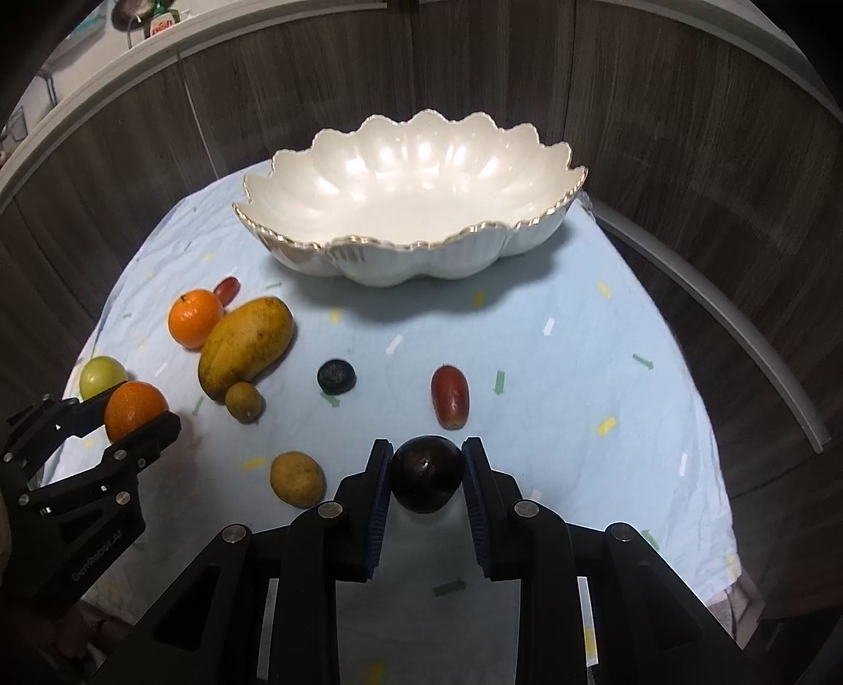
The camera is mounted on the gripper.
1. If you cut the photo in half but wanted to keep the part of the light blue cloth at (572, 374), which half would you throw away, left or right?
left
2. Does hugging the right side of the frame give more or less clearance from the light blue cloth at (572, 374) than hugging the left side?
less
